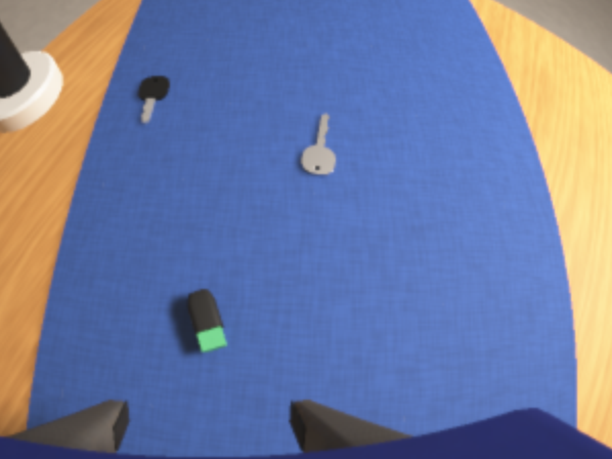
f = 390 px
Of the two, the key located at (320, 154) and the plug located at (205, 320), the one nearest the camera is the plug.
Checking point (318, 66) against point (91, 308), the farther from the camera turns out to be point (318, 66).
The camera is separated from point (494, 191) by 11.2 inches.
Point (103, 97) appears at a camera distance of 11.5 inches.
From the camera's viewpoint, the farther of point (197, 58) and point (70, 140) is point (197, 58).
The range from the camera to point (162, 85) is 11.5 inches.
